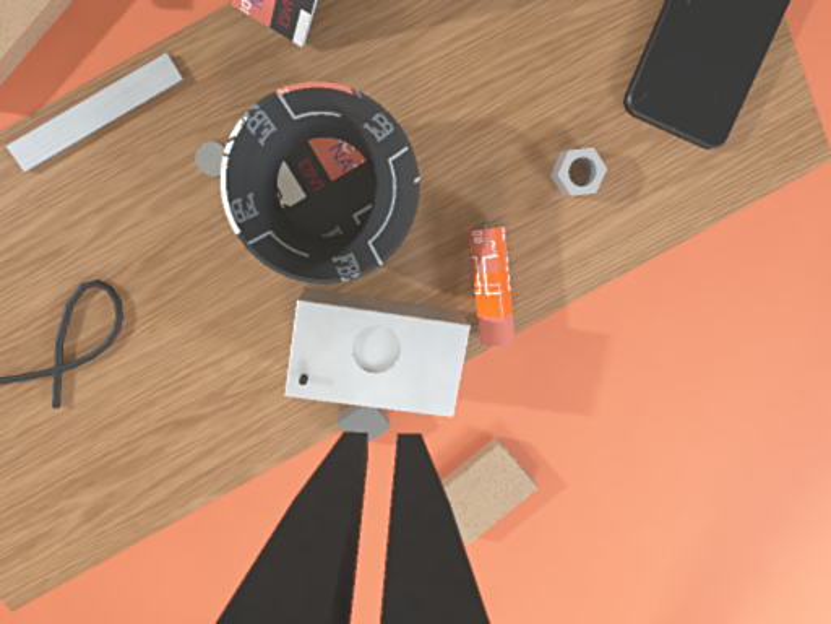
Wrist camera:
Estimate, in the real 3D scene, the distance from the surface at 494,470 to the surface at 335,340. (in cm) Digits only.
14.1
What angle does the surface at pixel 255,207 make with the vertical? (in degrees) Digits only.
29
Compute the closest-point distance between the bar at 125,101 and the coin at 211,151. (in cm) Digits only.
3.3
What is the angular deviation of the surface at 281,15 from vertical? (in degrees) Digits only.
44
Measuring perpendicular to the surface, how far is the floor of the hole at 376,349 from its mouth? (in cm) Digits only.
0.3
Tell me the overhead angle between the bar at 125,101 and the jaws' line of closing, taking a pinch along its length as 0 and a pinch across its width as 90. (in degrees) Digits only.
30
